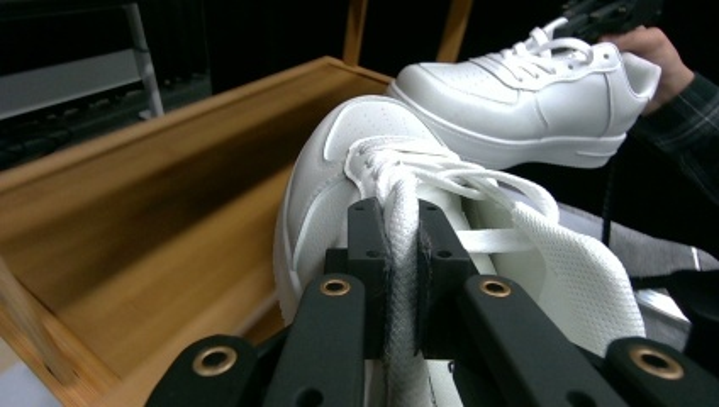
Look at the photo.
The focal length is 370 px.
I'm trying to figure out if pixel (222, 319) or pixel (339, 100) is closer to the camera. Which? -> Pixel (222, 319).
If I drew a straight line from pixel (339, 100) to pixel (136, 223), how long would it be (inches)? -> 11 in.
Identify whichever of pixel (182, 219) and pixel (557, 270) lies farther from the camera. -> Pixel (182, 219).
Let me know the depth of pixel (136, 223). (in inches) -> 10 in.
